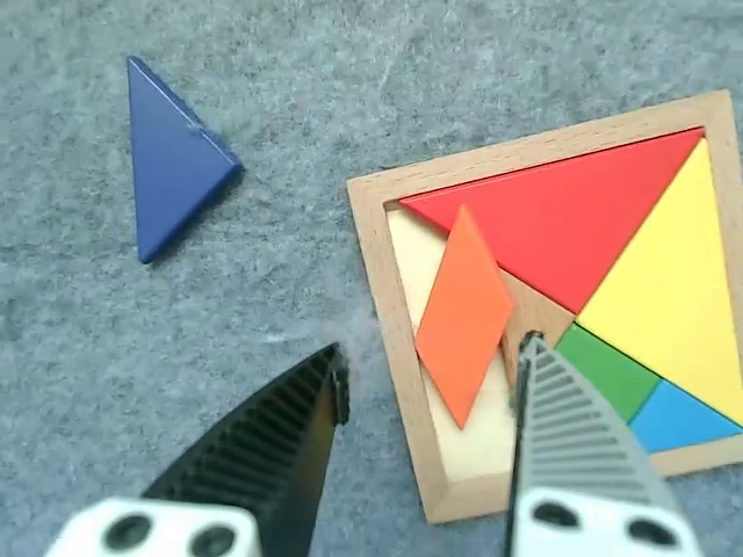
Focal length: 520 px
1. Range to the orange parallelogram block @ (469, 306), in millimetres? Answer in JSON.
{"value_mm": 166}
